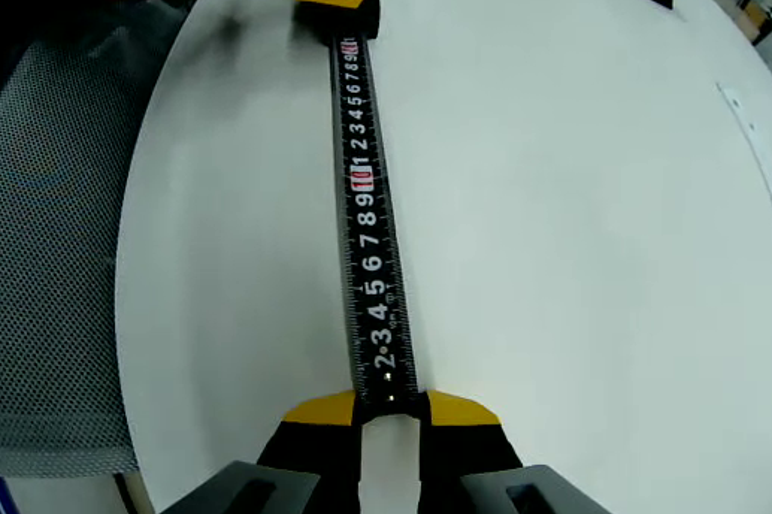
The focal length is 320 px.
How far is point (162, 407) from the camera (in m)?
0.122
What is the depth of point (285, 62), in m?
0.186
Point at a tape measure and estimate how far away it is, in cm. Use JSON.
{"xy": [377, 311], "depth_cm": 11.4}
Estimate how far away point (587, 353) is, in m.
0.124
